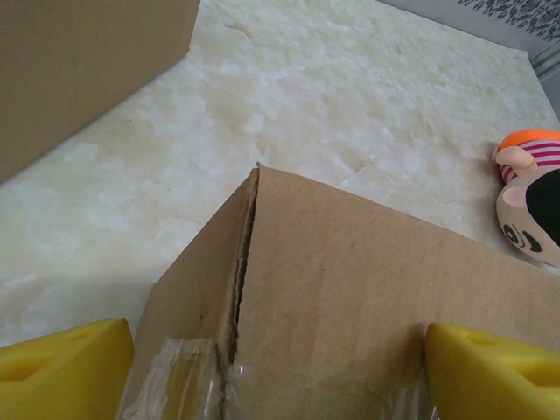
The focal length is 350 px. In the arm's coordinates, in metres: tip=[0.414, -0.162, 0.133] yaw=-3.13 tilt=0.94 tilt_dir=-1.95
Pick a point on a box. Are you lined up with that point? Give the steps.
Box: at (316, 284)
Where the gripper would land if lowered straight down: (277, 338)
Gap right in the picture ≈ 0.002 m
Gap up in the picture ≈ 0.012 m
Picture right, in the arm's axes = (cos(yaw), sin(yaw)) = (cos(-3.13), sin(-3.13)) = (-1.000, -0.012)
Picture up, in the arm's axes = (-sin(yaw), cos(yaw)) = (0.012, -1.000)
Move = gap right × picture right + gap up × picture up = 0.002 × (-1.000, -0.012) + 0.012 × (0.012, -1.000) = (-0.002, -0.012) m
Target = tip + move = (0.414, -0.162) + (-0.002, -0.012) = (0.412, -0.174) m
Distance to move = √((-0.002)² + (-0.012)²) = 0.012 m
Lined up (within 0.02 m)? 0.012 < 0.02, so yes
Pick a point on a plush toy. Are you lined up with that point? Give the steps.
Plush toy: at (528, 155)
Where the gripper would land if lowered straight down: (277, 338)
Gap right in the picture ≈ 0.355 m
Gap up in the picture ≈ 0.200 m
Picture right, in the arm's axes = (cos(yaw), sin(yaw)) = (cos(-3.13), sin(-3.13)) = (-1.000, -0.012)
Picture up, in the arm's axes = (-sin(yaw), cos(yaw)) = (0.012, -1.000)
Move = gap right × picture right + gap up × picture up = 0.355 × (-1.000, -0.012) + 0.200 × (0.012, -1.000) = (-0.353, -0.204) m
Target = tip + move = (0.414, -0.162) + (-0.353, -0.204) = (0.061, -0.366) m
Distance to move = √((-0.353)² + (-0.204)²) = 0.408 m
Lined up (within 0.02 m)? 0.408 ≥ 0.02, so no
